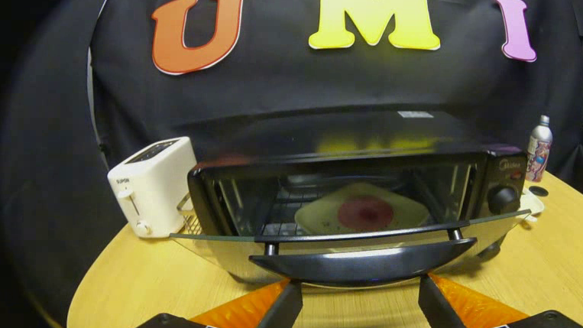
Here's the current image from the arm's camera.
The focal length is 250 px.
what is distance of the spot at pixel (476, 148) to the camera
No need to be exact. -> 160 mm.
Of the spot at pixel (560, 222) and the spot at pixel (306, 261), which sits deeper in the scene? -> The spot at pixel (560, 222).
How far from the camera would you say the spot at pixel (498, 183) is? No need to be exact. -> 155 mm.
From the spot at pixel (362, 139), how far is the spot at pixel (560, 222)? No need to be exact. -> 415 mm.
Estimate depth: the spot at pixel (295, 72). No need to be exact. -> 511 mm.
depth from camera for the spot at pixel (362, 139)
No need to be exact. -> 213 mm.
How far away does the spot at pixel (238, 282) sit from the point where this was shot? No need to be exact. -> 284 mm.
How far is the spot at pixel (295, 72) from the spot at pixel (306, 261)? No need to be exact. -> 485 mm.
